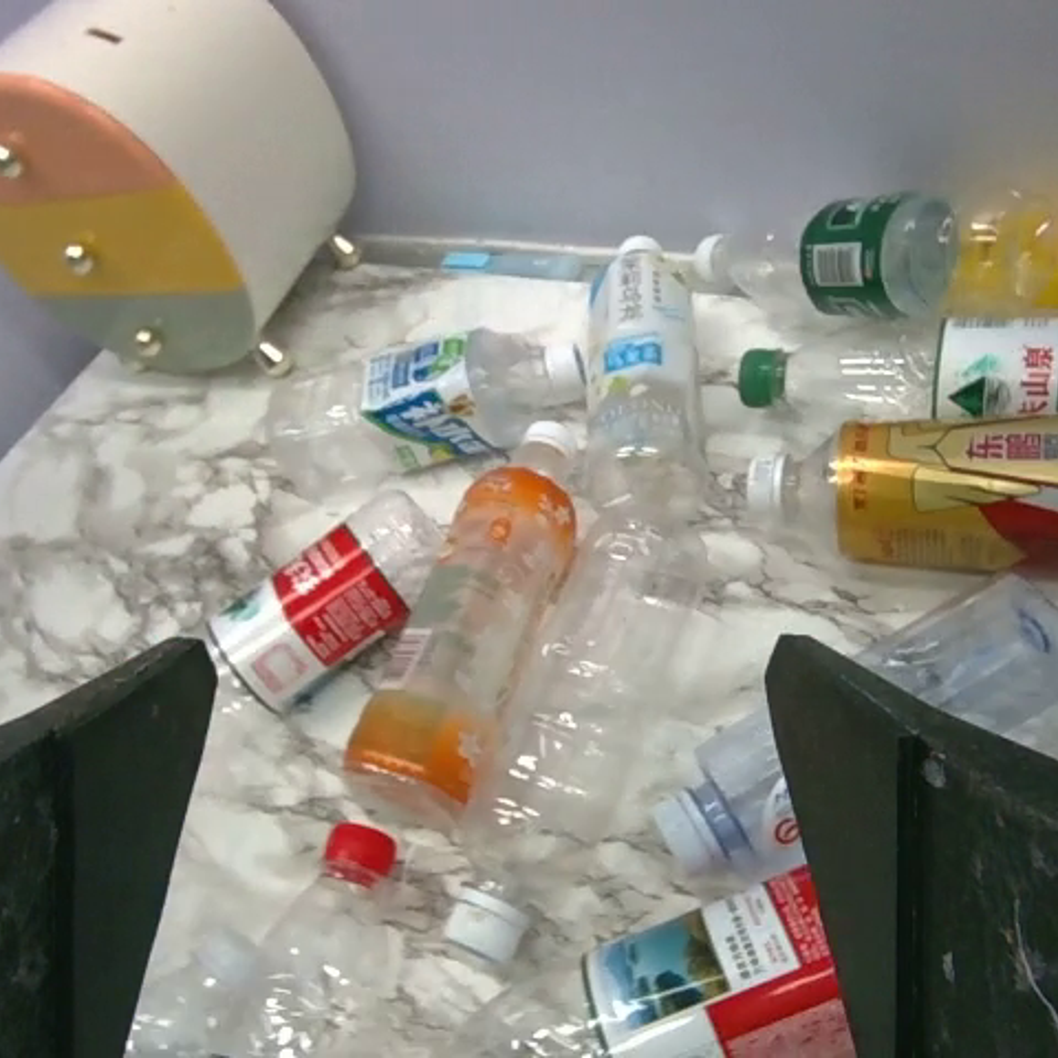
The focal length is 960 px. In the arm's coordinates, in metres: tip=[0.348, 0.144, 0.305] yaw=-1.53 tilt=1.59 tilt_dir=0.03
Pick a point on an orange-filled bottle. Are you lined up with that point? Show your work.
Orange-filled bottle: at (426, 728)
Spot straight below the gripper: (726, 1016)
Gap right in the picture ≈ -0.115 m
Gap up in the picture ≈ 0.130 m
Picture right, in the arm's axes = (cos(yaw), sin(yaw)) = (cos(-1.53), sin(-1.53)) = (0.041, -0.999)
Picture up, in the arm's axes = (-sin(yaw), cos(yaw)) = (0.999, 0.041)
Move = gap right × picture right + gap up × picture up = -0.115 × (0.041, -0.999) + 0.130 × (0.999, 0.041) = (0.125, 0.120) m
Goal = tip + move = (0.348, 0.144) + (0.125, 0.120) = (0.473, 0.264) m
Length of the move = √(0.125² + 0.120²) = 0.173 m
Lined up (within 0.02 m)? 0.173 ≥ 0.02, so no
